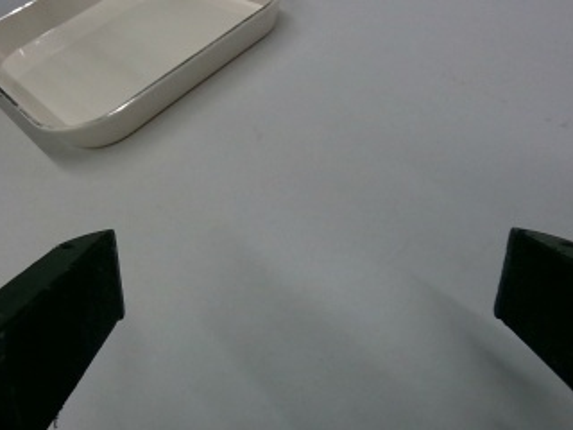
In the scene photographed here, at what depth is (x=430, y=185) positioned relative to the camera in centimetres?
14.1

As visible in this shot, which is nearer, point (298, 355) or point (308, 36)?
point (298, 355)

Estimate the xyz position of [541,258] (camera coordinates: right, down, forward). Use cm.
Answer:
(5.0, 0.9, 7.7)

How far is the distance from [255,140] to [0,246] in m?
0.11

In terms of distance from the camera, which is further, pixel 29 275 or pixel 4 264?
pixel 4 264

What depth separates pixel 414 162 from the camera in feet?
0.49

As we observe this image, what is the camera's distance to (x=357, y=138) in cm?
15.9

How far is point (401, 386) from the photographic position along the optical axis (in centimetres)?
10.4

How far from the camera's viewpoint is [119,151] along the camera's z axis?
175mm

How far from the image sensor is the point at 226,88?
0.625 ft

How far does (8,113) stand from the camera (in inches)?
8.06

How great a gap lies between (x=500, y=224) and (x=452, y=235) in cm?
1.6

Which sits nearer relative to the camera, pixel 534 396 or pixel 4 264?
pixel 534 396

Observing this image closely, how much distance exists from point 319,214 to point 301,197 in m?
0.01

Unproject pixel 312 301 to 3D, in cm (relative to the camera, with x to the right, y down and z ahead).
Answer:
(0.8, 2.7, 12.1)

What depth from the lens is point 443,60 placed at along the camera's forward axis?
181mm

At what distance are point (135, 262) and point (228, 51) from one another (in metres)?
0.12

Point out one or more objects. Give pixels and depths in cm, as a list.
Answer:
- tray (188, 76): 18.1 cm
